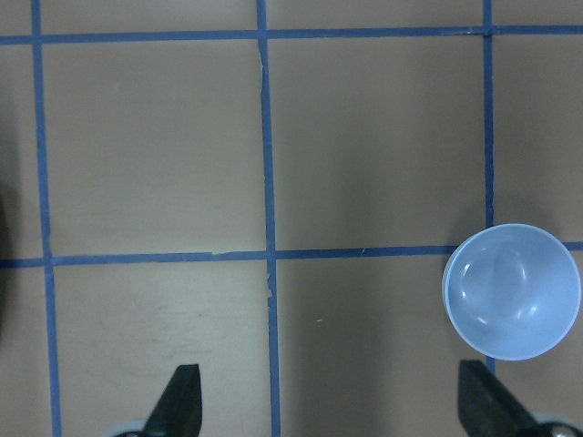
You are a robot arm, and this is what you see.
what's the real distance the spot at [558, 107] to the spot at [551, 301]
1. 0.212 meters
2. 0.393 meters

1

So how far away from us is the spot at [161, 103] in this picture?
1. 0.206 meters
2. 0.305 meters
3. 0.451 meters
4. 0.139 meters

3

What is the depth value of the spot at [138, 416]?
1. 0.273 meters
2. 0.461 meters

2

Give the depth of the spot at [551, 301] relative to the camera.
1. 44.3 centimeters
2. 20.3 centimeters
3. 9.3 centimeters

1

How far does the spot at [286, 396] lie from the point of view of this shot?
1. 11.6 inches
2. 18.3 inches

2

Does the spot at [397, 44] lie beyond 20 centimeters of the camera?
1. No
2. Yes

2

